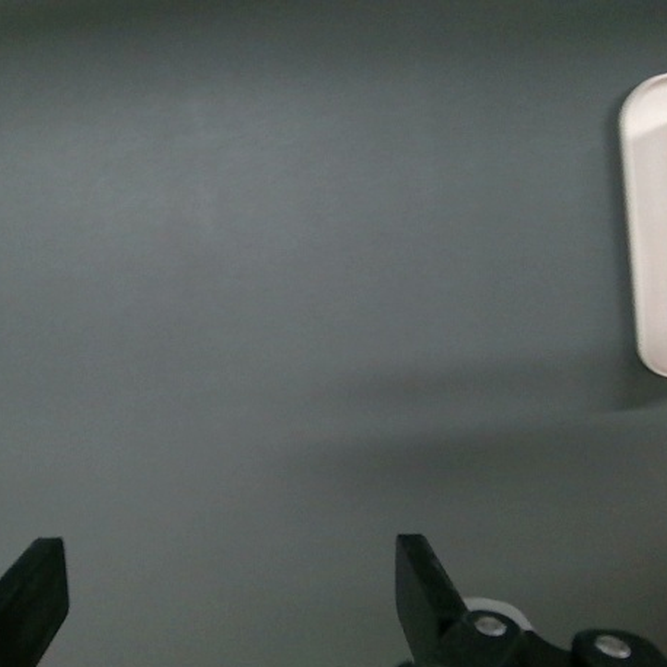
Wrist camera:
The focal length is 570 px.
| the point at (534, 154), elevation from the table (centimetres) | 0.0 |
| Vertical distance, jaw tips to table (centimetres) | 39.8 |
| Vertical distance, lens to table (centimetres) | 54.7 |
